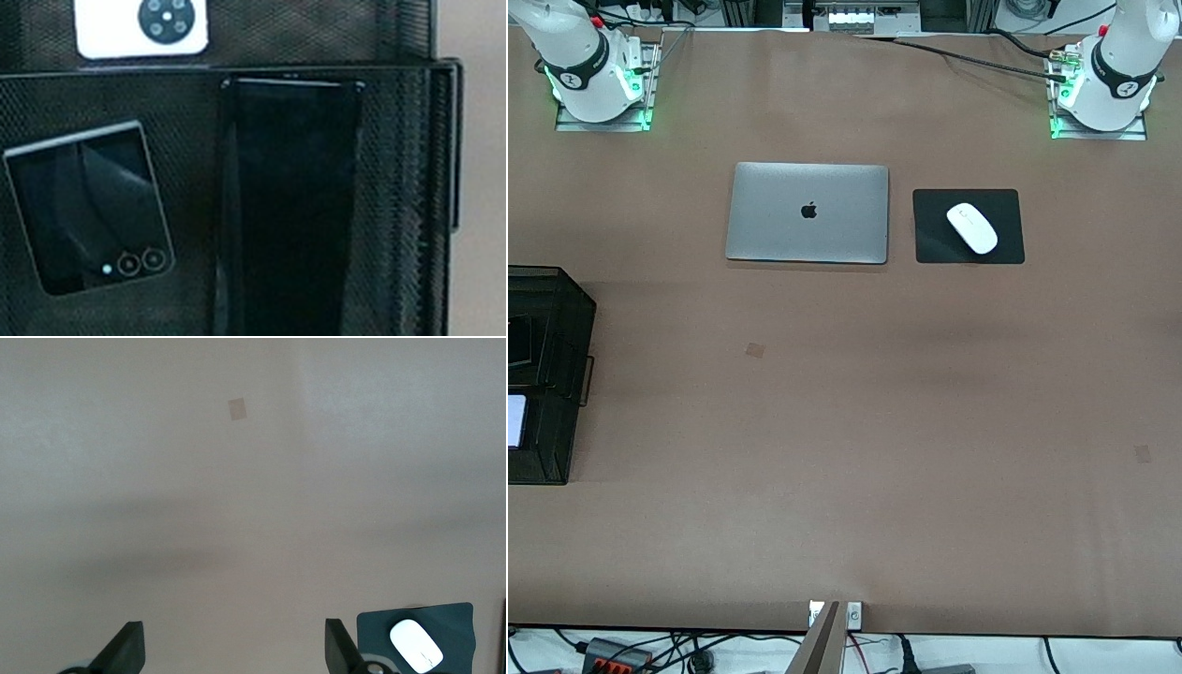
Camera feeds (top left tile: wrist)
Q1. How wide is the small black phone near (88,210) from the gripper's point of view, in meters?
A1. Around 0.071 meters, I'd say.

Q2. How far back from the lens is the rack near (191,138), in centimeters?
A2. Around 43.2 centimeters.

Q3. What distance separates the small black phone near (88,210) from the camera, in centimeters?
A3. Somewhere near 42.5 centimeters.

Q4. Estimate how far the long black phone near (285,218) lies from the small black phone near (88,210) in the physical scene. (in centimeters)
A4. Approximately 10.4 centimeters.

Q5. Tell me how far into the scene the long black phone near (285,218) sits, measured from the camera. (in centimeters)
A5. Roughly 43.6 centimeters from the viewpoint.

